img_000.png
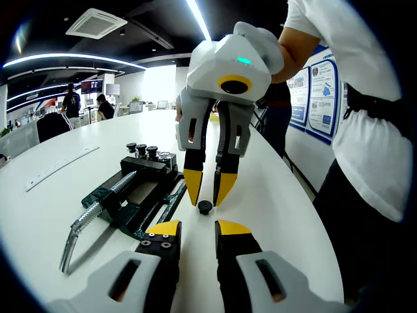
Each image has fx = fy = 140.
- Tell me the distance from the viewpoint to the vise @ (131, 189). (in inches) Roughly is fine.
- 6 in
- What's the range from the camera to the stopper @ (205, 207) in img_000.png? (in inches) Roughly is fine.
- 6 in
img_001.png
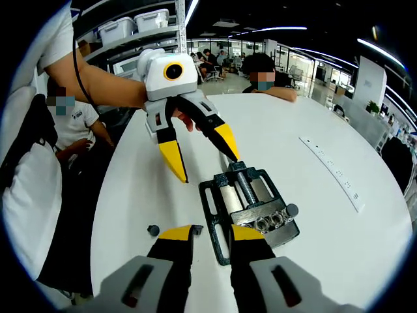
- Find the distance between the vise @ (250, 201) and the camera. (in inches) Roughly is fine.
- 7 in
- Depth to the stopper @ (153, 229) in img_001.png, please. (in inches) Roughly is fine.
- 7 in
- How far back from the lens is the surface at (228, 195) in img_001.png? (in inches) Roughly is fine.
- 8 in
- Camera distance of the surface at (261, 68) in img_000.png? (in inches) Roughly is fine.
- 3 in
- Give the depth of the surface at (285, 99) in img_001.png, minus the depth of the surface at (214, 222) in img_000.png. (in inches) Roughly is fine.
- 19 in
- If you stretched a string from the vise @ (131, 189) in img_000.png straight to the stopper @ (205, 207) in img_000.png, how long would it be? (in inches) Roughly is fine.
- 4 in
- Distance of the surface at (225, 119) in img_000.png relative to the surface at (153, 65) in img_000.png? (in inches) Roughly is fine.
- 250 in
